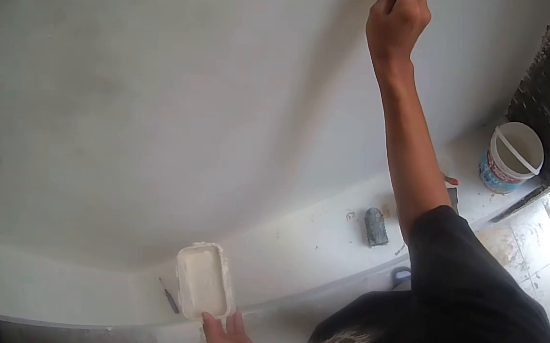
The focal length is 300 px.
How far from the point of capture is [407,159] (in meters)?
0.349

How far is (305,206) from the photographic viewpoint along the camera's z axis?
1015 millimetres

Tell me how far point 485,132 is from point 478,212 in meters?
0.308

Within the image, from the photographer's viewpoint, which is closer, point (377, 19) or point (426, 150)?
point (377, 19)

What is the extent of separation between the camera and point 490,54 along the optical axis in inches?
31.44

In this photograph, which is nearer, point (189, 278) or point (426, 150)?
point (426, 150)

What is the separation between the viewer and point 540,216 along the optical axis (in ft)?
3.665

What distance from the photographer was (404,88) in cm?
32.9

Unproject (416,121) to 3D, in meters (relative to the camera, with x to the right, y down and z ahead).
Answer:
(0.177, -0.062, 0.339)

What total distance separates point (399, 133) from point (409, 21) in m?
0.141

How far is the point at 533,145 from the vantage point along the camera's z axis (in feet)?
2.041

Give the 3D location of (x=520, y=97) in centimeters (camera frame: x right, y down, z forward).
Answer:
(79.6, -23.8, 70.7)

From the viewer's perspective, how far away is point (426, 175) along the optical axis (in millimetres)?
341

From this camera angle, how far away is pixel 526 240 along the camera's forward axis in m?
1.102

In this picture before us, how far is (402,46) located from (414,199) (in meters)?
0.194

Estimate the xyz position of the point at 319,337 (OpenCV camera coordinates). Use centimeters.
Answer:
(6.3, 27.2, 42.6)

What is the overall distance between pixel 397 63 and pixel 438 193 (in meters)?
0.172

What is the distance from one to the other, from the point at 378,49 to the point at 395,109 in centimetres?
7.8

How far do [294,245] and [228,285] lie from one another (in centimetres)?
53.4

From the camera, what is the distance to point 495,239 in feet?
3.900

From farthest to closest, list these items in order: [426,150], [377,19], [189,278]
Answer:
[189,278] → [426,150] → [377,19]

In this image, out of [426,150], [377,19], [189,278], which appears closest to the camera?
[377,19]
